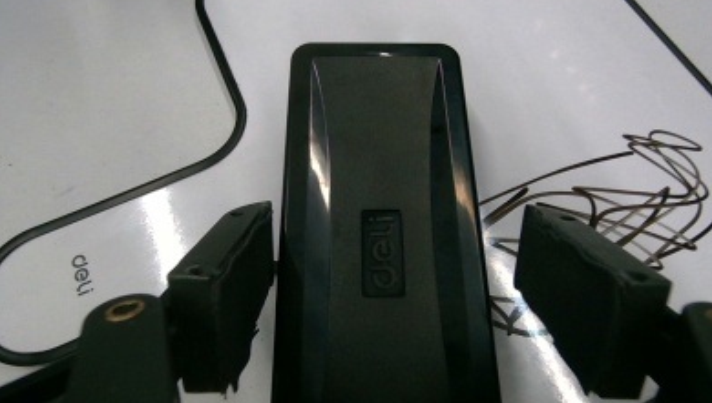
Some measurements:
viewer distance to the dark scribble located at column 636, row 188 ... 13.2 cm.
the dark scribble located at column 636, row 188 → the black eraser located at column 384, row 163 length ... 9.2 cm.
the small whiteboard located at column 555, row 81 or point column 691, row 254 farther away ... The small whiteboard located at column 555, row 81.
farther target (point column 557, row 17, the black eraser located at column 384, row 163) ... Point column 557, row 17.
distance camera to point column 183, row 312 ... 6.4 cm.
distance from camera to point column 181, row 8 ... 16.0 cm.
